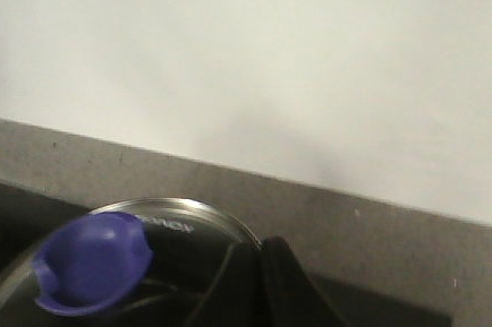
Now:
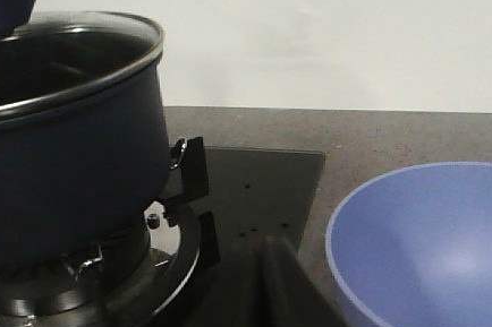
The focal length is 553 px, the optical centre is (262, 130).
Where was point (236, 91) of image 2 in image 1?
[348, 178]
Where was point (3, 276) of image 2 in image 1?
out of view
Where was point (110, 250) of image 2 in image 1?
out of view
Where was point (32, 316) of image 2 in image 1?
out of view
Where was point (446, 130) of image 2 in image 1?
out of view
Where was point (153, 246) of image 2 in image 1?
out of view
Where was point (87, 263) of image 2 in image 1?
out of view
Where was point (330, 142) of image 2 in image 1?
[452, 279]
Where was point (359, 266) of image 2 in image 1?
out of view
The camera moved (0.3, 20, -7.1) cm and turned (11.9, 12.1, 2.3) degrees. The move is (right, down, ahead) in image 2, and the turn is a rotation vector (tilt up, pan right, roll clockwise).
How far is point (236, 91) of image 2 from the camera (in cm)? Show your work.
Match in image 1: (348, 178)
Lens distortion: small
Corrected for the turn = (348, 178) rotated by (-11.9, -12.1, -2.3) degrees = (235, 296)
Disparity in y = 296 - 91 = 205 px
Pixels from centre = 296 - 130 = 166 px
Depth = (focal length * move down - pixels from centre * move ahead) / disparity = (553 * 20 - 166 * (-7.1)) / 205 = (11060 - (-1178.6)) / 205 = 12238.6 / 205 = 59.7 cm
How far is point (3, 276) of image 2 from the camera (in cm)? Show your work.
Match in image 1: out of view, so can't triangulate
Depth: about 31.6 cm
